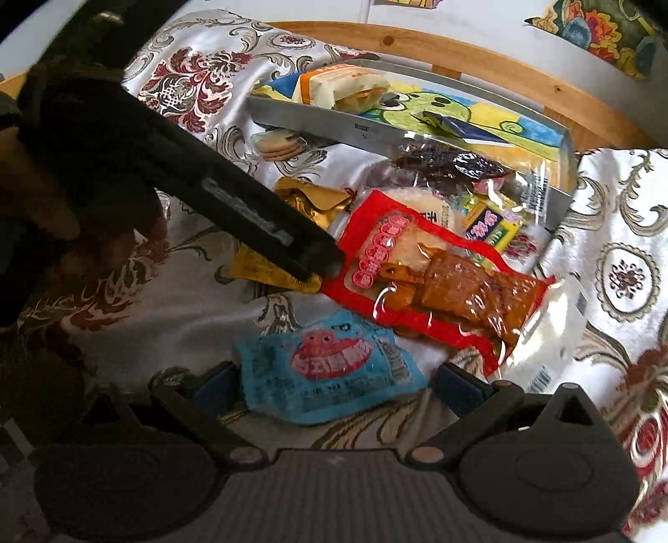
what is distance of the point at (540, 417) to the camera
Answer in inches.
Estimated at 2.5 inches.
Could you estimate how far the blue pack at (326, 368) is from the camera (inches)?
The blue pack at (326, 368) sits about 5.8 inches away.
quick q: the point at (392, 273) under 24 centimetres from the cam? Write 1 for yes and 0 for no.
1
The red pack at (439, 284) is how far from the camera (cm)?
Maybe 15.9 centimetres.
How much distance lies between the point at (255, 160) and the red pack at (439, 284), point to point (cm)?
Roughly 22.0 centimetres.
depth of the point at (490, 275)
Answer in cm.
Estimated at 15.3 centimetres.
